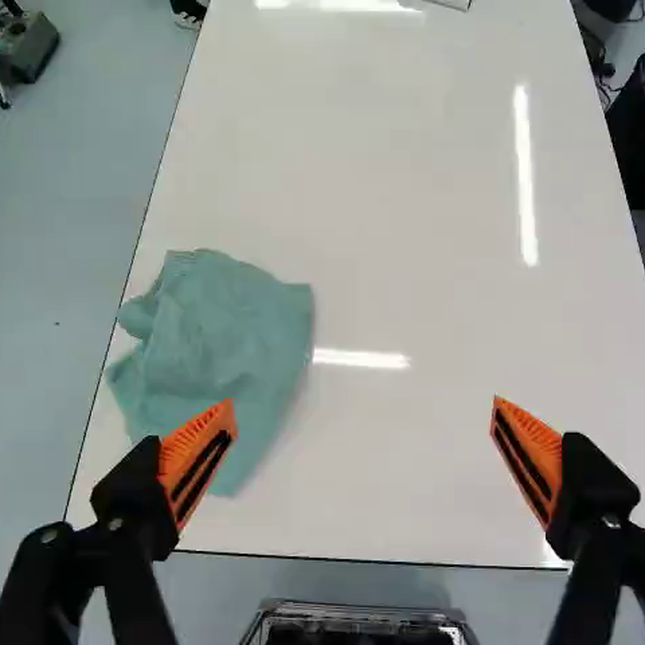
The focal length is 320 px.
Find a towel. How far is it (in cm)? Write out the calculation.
Location: (215, 356)
Endpoints: (126, 331), (289, 401)
Size in pixels = sqrt((289 - 126)**2 + (401 - 331)**2) = 177 px
Real size ~ 17.0 cm
Distance from the camera = focal length * real size / size in pixels = 320 * 17.0 / 177 = 30.7 cm
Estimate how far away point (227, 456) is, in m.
0.29
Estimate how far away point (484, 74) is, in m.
0.46
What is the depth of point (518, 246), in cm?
37.5
